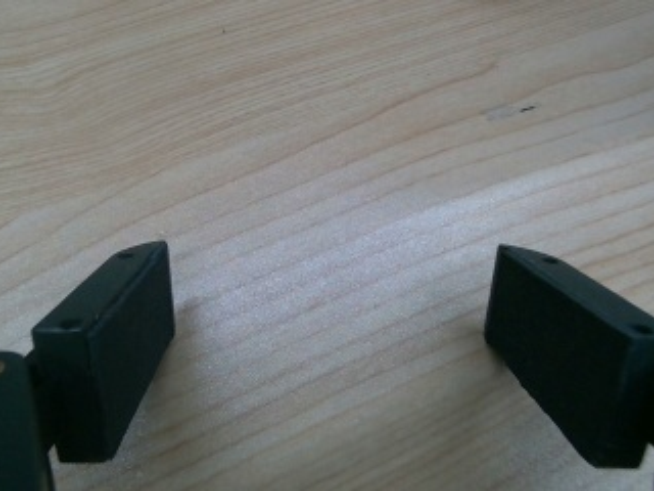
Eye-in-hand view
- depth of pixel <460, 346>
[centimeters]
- Somewhere near 11 centimeters.
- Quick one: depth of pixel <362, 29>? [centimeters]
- It's about 16 centimeters away.
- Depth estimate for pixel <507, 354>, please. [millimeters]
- 100 millimeters.
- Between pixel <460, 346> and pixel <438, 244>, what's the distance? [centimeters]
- Straight line: 3 centimeters.
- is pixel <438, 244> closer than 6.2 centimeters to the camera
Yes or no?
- No.
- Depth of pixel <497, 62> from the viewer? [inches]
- Maybe 6 inches.
